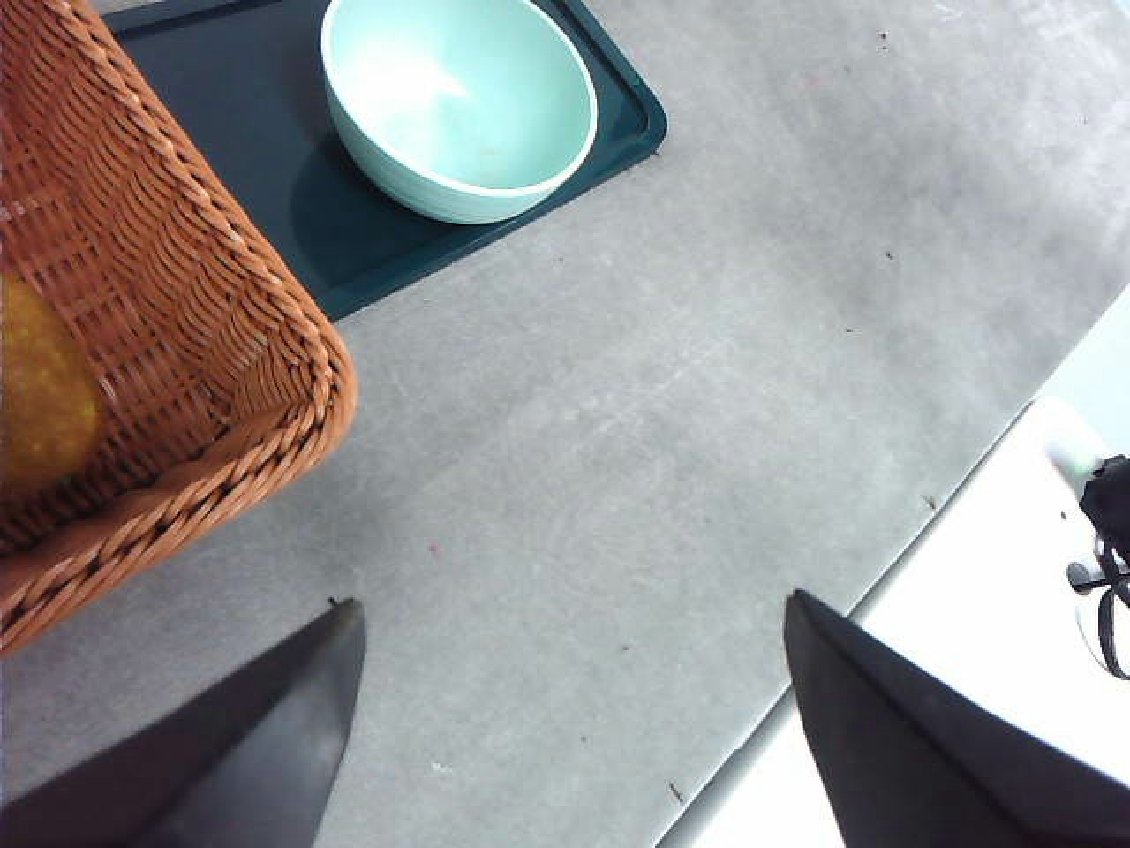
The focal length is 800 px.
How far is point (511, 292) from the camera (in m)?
0.386
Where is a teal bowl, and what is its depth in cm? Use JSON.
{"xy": [463, 101], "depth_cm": 40.1}
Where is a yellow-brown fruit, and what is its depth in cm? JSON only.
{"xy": [39, 403], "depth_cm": 24.2}
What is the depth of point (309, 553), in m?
0.307
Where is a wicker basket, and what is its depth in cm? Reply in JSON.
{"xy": [177, 318], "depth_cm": 29.9}
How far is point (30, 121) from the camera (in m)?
0.303
